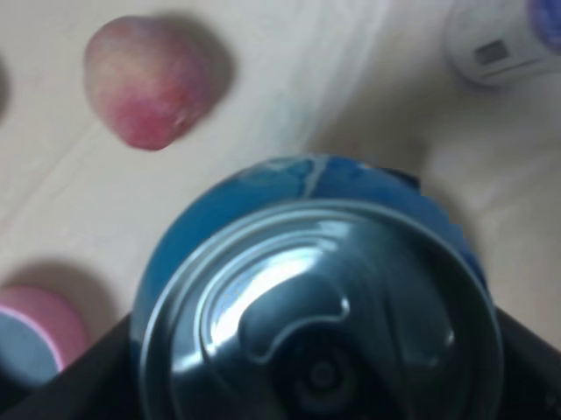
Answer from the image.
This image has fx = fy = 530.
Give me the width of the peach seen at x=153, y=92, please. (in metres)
That'd be about 0.071 metres.

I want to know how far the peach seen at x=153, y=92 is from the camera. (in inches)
Roughly 10.9 inches from the viewpoint.

